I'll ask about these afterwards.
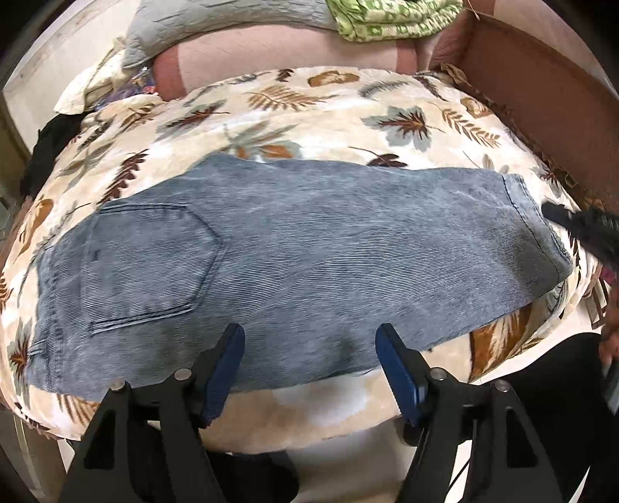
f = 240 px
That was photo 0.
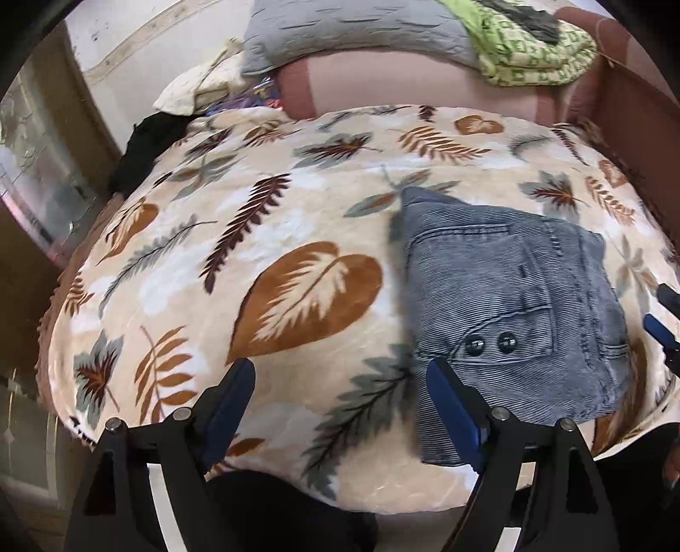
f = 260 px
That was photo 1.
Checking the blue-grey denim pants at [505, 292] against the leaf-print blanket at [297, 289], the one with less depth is the blue-grey denim pants.
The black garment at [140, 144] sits 19.2 inches from the camera.
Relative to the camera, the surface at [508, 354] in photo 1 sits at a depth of 5.6 inches.
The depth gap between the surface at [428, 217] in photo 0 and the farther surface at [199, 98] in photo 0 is 8.1 inches.
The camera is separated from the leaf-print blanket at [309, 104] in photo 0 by 13.8 inches.
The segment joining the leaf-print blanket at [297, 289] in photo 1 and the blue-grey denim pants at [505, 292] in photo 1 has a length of 7.2 inches.
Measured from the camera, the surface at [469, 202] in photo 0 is 8.5 inches away.
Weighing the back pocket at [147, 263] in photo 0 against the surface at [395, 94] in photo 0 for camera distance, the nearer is the back pocket at [147, 263] in photo 0.
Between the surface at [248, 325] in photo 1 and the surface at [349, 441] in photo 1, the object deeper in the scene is the surface at [248, 325] in photo 1.
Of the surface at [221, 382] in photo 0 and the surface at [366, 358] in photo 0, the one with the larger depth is the surface at [366, 358] in photo 0.
